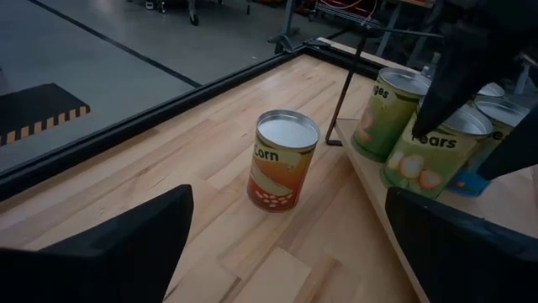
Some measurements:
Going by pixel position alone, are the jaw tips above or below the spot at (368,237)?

The jaw tips appear above the spot at (368,237) in the image.

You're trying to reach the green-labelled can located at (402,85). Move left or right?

The green-labelled can located at (402,85)? right.

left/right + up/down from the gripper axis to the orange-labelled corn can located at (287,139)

Go 0.005 metres to the right and 0.023 metres down.

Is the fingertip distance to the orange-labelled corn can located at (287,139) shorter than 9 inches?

yes

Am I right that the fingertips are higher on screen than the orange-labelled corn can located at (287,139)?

No.

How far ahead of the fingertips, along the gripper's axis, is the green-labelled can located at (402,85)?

0.210 metres more.

